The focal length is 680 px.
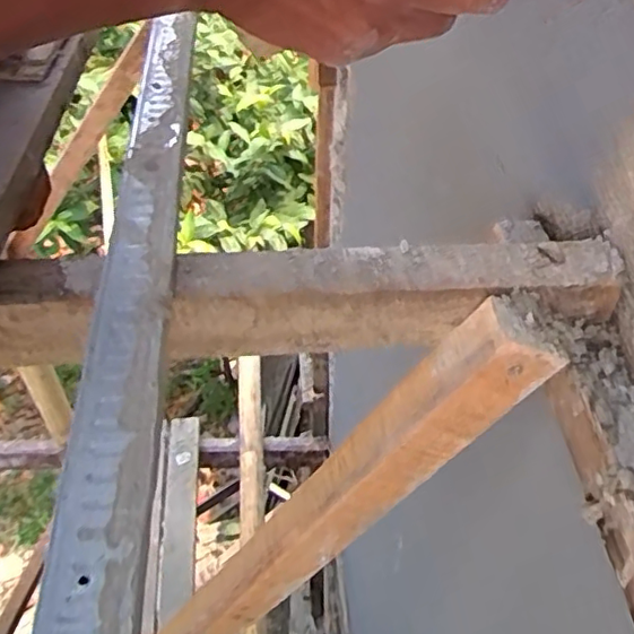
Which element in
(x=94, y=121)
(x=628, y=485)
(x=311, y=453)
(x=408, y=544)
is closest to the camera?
(x=628, y=485)

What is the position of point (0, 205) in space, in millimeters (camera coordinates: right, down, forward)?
(-189, -67, 406)

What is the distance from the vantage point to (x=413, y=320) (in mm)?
416

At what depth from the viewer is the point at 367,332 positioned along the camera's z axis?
1.378 ft

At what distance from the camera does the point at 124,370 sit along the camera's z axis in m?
0.326

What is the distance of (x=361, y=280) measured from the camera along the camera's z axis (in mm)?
399

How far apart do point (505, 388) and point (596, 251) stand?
10.3 centimetres

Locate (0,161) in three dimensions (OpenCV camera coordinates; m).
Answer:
(-0.204, -0.101, 0.434)

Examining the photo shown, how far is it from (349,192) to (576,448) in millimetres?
1175

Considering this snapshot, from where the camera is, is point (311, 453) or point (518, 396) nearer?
point (518, 396)

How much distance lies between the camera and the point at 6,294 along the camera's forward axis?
38.9cm

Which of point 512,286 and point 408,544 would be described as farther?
point 408,544

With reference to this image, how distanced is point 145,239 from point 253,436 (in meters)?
2.088

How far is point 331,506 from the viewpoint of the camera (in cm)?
51.7

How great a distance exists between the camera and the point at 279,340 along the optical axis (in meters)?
0.418

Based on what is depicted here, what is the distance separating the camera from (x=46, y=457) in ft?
8.103

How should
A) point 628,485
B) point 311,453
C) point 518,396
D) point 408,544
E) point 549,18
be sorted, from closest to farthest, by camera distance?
point 628,485 → point 518,396 → point 549,18 → point 408,544 → point 311,453

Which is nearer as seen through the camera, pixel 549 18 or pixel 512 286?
pixel 512 286

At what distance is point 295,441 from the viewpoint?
8.150ft

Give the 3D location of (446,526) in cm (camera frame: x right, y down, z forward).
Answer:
(19.7, 31.2, 104.9)

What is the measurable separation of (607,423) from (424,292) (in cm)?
13.1

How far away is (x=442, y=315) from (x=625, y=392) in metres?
0.120

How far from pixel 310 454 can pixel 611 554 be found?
215.2 centimetres
